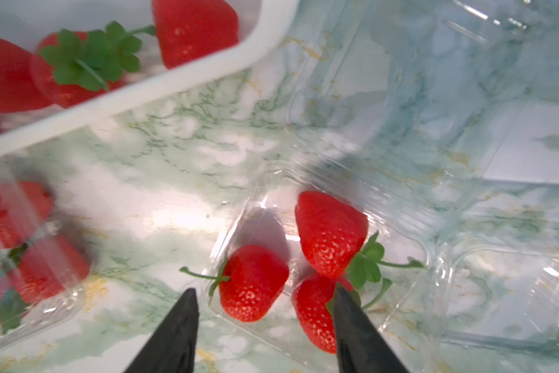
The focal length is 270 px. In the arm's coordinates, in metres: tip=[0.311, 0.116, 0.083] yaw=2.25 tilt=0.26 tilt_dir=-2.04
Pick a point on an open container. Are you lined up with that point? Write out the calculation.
Open container: at (264, 221)
Where the gripper would land: (268, 212)
Error right in the image ~ -0.002 m
Error up in the image ~ -0.006 m
Image right, in the arm's axes = (cos(yaw), sin(yaw)) = (cos(2.25), sin(2.25)) = (-0.628, 0.778)
Image up, in the arm's axes = (-sin(yaw), cos(yaw)) = (-0.778, -0.628)
Move = error right * image right + error up * image up = -0.002 * (-0.628, 0.778) + (-0.006) * (-0.778, -0.628) = (0.006, 0.002) m
New position = tip + move = (0.311, 0.116) + (0.006, 0.002) = (0.317, 0.118) m
Distance to move = sqrt(0.006**2 + 0.002**2) = 0.006 m
Lined up (within 0.02 m)? 0.006 < 0.02, so yes
